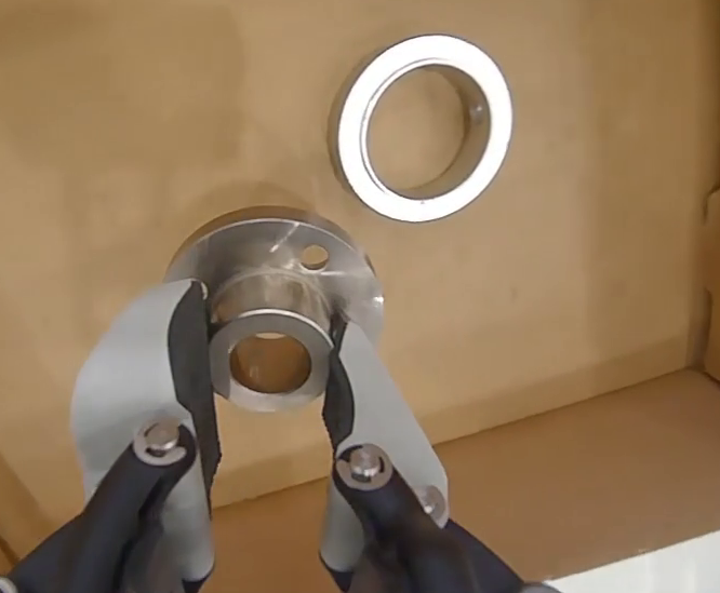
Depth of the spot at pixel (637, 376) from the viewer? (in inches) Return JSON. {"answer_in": 8.7}
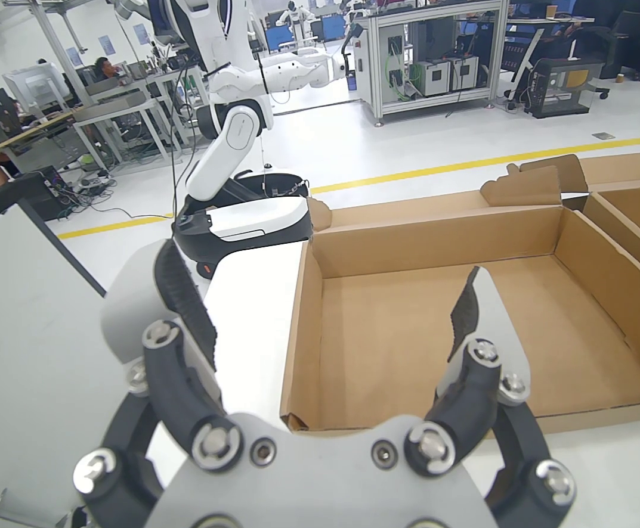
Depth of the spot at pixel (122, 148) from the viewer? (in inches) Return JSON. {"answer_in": 142.8}
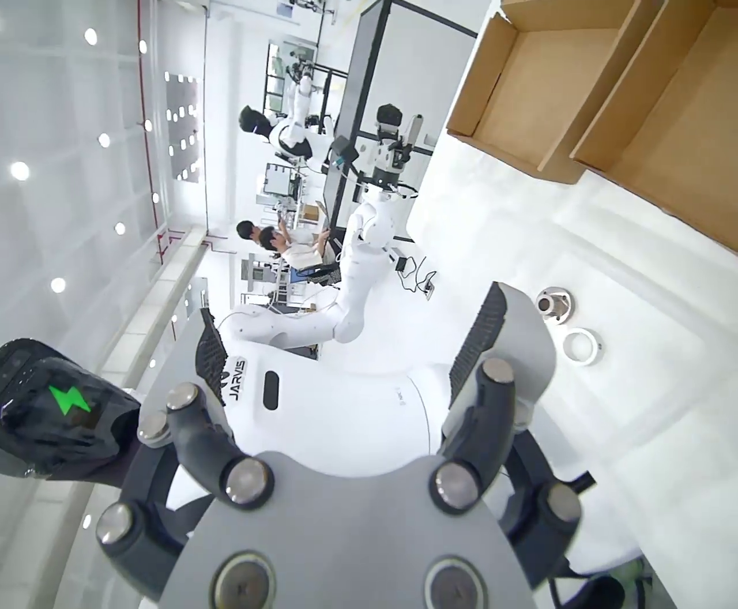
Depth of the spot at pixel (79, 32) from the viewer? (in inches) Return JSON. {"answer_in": 111.8}
